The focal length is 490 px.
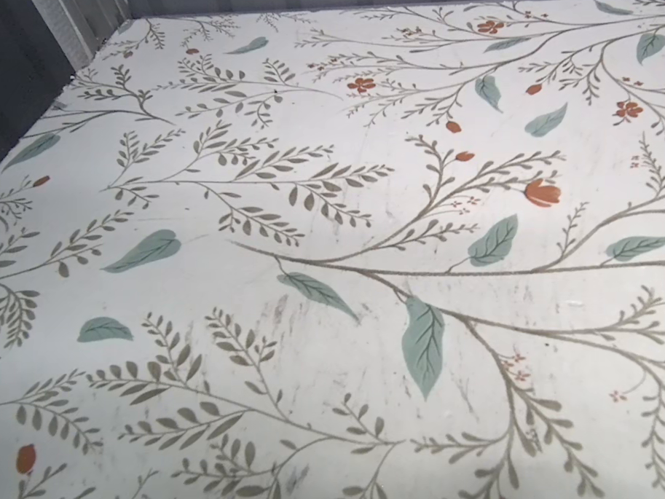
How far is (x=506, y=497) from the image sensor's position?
13.1cm

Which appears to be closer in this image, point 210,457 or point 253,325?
point 210,457

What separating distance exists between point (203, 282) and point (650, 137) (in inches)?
8.36

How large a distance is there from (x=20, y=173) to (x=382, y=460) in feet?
0.831

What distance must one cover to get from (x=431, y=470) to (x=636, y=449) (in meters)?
0.063

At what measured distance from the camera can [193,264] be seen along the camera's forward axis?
22.5cm

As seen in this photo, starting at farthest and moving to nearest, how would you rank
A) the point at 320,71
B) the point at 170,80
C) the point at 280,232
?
the point at 170,80
the point at 320,71
the point at 280,232

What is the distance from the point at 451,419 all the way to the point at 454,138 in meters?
0.142

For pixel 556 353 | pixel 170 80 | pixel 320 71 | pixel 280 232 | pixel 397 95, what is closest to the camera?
pixel 556 353

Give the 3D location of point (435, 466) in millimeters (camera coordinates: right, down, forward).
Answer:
(32, 63, 142)

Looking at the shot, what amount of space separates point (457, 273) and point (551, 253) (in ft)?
0.127

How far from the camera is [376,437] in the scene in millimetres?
153

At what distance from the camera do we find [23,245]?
257 millimetres

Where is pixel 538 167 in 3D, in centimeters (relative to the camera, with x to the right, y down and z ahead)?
(9.6, -3.5, 21.9)

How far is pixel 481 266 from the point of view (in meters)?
0.190

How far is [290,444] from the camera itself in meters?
0.159

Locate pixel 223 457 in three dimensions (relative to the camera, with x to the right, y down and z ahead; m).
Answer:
(-0.034, 0.064, 0.162)

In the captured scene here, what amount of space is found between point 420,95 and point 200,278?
149 mm

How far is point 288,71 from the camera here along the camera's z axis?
319mm

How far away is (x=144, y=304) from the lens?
21.5 centimetres

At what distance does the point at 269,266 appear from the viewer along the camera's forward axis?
0.214 metres

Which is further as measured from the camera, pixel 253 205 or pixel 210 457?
pixel 253 205
